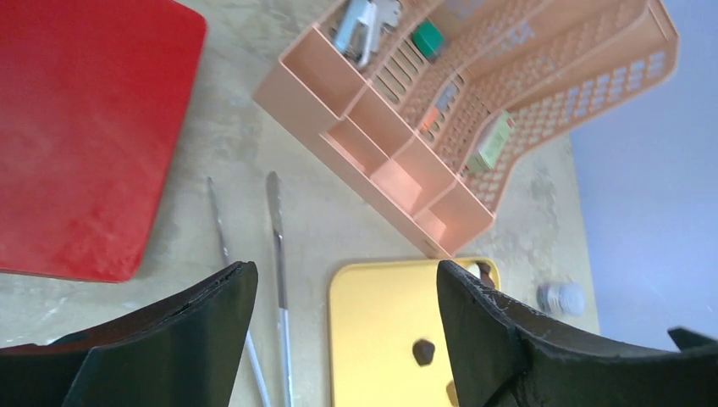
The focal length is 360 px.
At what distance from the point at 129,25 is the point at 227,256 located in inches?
8.71

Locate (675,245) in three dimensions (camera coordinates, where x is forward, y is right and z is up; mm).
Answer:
(662, 572, -71)

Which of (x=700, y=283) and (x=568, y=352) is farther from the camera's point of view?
(x=700, y=283)

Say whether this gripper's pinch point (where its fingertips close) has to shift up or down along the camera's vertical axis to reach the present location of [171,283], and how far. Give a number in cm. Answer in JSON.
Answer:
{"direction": "down", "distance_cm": 4.8}

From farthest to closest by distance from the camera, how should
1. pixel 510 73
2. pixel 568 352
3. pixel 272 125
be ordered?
1. pixel 510 73
2. pixel 272 125
3. pixel 568 352

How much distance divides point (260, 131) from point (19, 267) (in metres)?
0.245

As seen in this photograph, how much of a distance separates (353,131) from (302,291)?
0.192 meters

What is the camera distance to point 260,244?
396mm

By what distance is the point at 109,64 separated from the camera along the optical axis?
28.6cm

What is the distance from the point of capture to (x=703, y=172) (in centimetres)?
63.4

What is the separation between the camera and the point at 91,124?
0.896 feet

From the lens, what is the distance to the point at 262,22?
0.440 m

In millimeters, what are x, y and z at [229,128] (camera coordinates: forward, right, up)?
(398, -148, 86)

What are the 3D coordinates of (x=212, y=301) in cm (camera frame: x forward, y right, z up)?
(10.3, -4.3, -2.7)

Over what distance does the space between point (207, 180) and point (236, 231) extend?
60mm

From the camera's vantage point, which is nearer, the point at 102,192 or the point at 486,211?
the point at 102,192

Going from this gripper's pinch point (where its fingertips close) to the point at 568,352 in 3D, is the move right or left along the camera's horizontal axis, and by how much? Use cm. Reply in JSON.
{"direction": "right", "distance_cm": 4.2}

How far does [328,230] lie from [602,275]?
25.30 inches

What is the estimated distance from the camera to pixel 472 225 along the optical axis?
504 millimetres

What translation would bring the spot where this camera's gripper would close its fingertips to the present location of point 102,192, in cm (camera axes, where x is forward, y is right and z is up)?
(12.1, -18.8, 3.6)

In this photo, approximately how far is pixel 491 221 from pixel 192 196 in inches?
14.32

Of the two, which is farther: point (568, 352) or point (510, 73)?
point (510, 73)

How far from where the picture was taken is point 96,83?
279 mm

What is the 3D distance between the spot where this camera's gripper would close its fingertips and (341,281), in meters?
0.301

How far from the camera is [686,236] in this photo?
0.649m

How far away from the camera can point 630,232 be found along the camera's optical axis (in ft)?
2.372

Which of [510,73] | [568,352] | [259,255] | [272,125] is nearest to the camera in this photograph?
[568,352]
